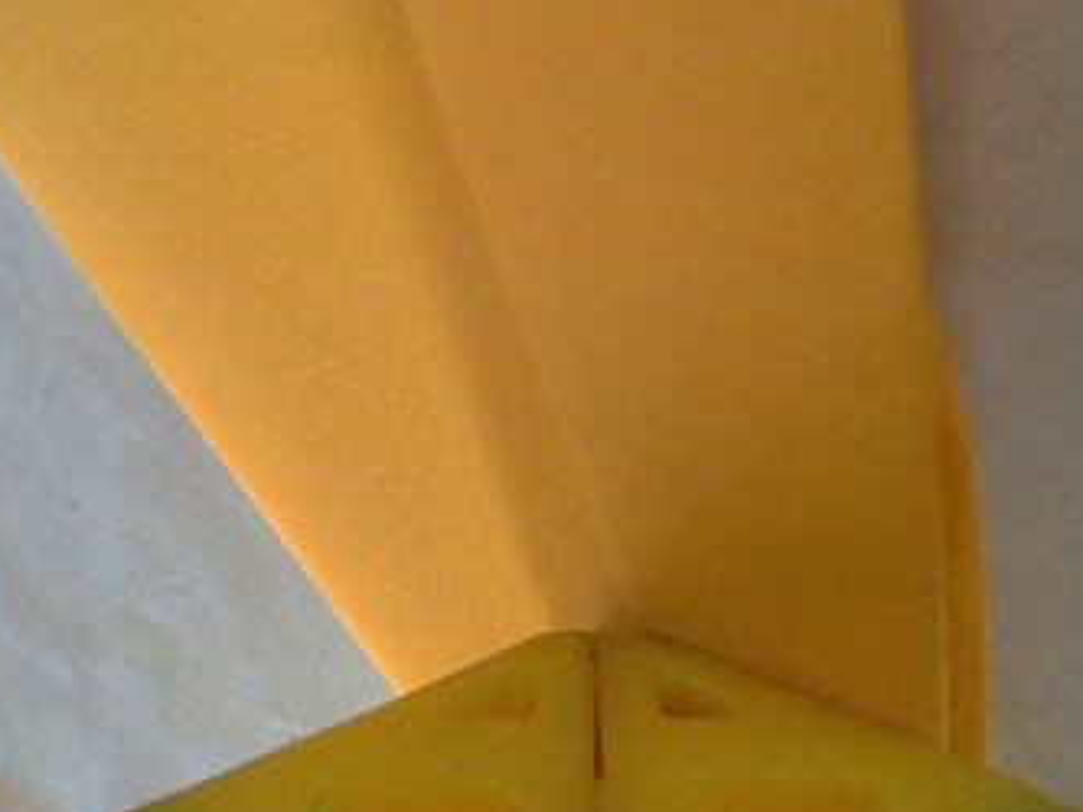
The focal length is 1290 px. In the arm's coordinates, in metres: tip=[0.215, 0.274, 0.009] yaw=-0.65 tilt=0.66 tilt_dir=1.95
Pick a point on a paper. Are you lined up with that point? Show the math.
Paper: at (497, 73)
Where the gripper would land if lowered vertically: (614, 694)
Error right in the picture: about -0.008 m
Error up in the picture: about 0.045 m
Picture right, in the arm's axes = (cos(yaw), sin(yaw)) = (cos(-0.65), sin(-0.65)) = (0.796, -0.605)
Picture up, in the arm's axes = (-sin(yaw), cos(yaw)) = (0.605, 0.796)
Move = error right * picture right + error up * picture up = -0.008 * (0.796, -0.605) + 0.045 * (0.605, 0.796) = (0.021, 0.041) m
Target = tip + move = (0.215, 0.274) + (0.021, 0.041) = (0.236, 0.315) m
Distance to move = sqrt(0.021^2 + 0.041^2) = 0.046 m
Lined up (within 0.02 m)? 0.046 >= 0.02, so no
